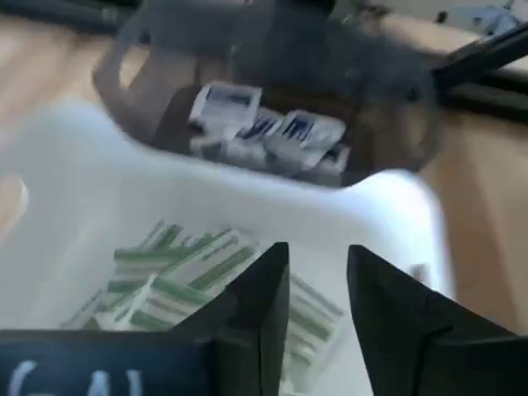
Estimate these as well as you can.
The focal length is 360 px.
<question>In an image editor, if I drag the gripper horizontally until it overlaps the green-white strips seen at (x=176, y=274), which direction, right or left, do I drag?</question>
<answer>Left.</answer>
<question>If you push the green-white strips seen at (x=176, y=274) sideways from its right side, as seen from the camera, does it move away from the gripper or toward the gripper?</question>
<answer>Away from the gripper.</answer>
